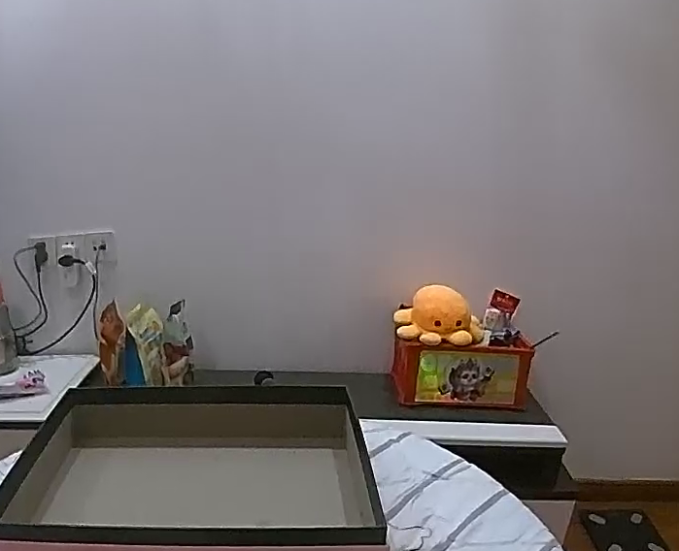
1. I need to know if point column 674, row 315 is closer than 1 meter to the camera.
no
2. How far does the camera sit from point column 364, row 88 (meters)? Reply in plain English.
Looking through the camera, point column 364, row 88 is about 1.465 meters away.
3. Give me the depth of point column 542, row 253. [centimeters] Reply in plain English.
Seen from the camera, point column 542, row 253 lies at a depth of 157.2 centimeters.
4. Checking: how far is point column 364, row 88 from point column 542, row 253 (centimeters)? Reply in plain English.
Measured in 3D, the distance from point column 364, row 88 to point column 542, row 253 is 62.3 centimeters.
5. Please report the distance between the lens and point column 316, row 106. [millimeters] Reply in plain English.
The range from the camera to point column 316, row 106 is 1466 millimeters.
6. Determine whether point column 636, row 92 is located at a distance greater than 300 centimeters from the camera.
no
